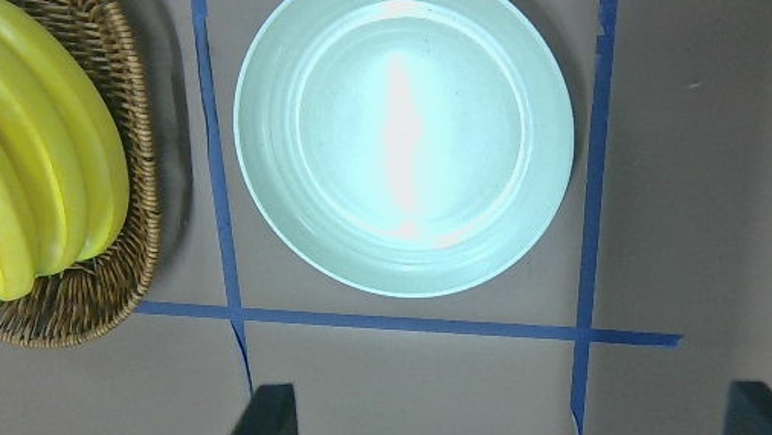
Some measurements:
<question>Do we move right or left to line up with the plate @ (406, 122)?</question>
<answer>Left</answer>
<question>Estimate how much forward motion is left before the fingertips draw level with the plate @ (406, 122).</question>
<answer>0.276m</answer>
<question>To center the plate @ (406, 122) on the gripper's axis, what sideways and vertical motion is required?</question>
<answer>0.048m left; 0.045m up</answer>
